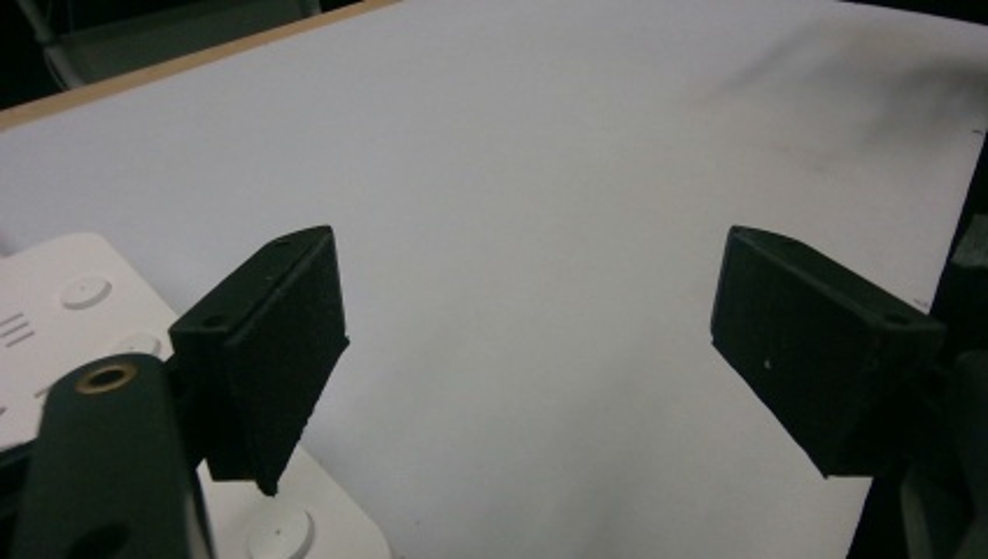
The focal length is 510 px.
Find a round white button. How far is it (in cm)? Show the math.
Position in the image: (283, 529)
Opposite edges: (250, 528), (313, 528)
Apparent size = 313 - 250 = 63 px
Physical size ≈ 1.6 cm
Distance = focal length · physical size / apparent size = 510 · 1.6 / 63 = 13.0 cm
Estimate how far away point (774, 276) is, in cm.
8.8
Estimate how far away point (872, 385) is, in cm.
7.1
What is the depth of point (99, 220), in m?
0.270
